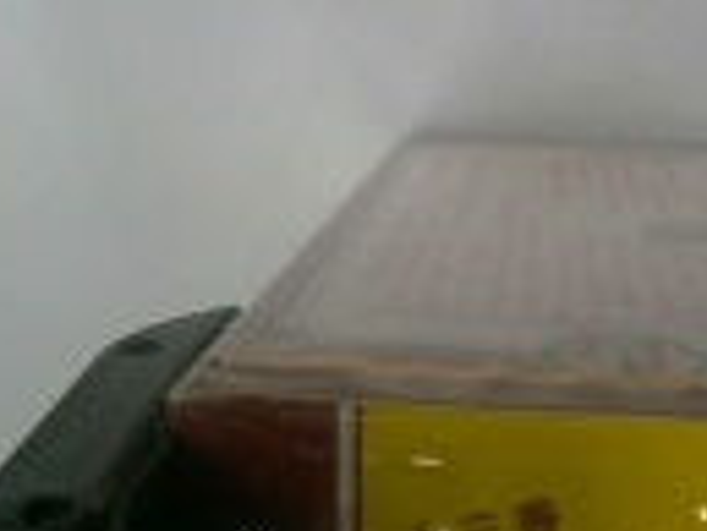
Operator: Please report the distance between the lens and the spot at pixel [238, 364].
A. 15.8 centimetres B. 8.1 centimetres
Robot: B
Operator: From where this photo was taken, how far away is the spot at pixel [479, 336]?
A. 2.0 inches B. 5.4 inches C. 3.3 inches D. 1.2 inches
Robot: C
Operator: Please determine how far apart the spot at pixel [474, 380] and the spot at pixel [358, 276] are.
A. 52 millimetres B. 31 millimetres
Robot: B
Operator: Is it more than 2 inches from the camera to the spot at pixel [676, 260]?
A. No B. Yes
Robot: B
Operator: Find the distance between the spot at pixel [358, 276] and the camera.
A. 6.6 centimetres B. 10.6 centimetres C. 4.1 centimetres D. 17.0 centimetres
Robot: B
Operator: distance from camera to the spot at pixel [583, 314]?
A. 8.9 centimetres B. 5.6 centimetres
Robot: A
